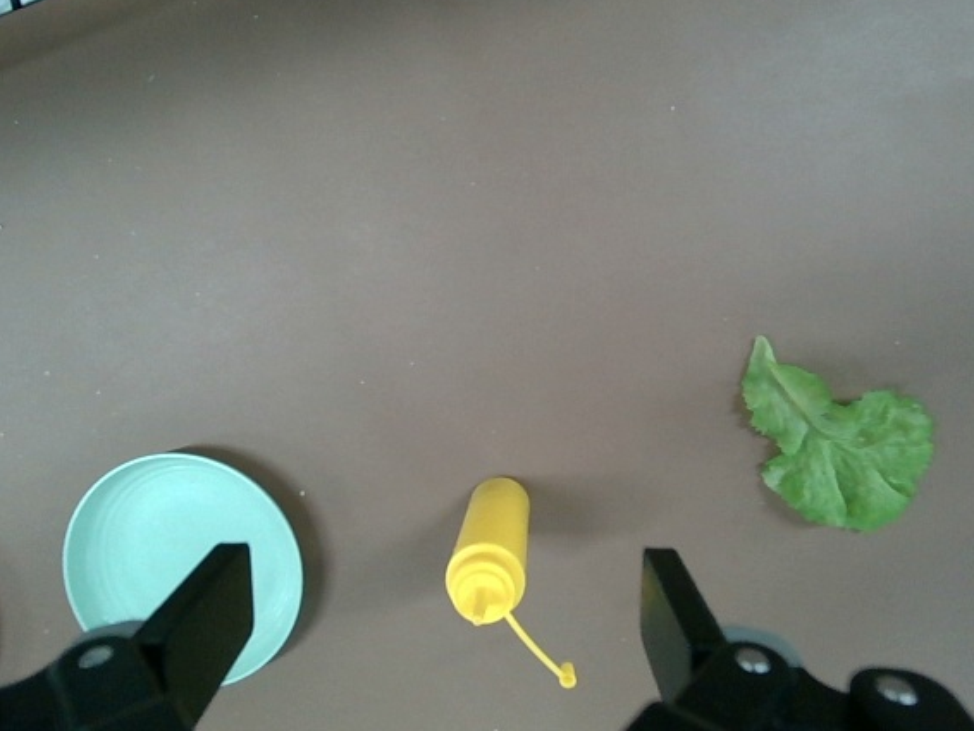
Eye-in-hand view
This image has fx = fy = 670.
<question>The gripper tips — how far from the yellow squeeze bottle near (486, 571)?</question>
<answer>It's 23.6 cm.</answer>
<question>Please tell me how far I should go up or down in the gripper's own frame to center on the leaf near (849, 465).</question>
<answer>It's 8.8 cm down in the gripper's frame.</answer>
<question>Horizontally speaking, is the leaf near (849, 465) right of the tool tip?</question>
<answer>yes</answer>
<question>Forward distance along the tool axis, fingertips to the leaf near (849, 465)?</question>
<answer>Estimated 32.5 cm.</answer>
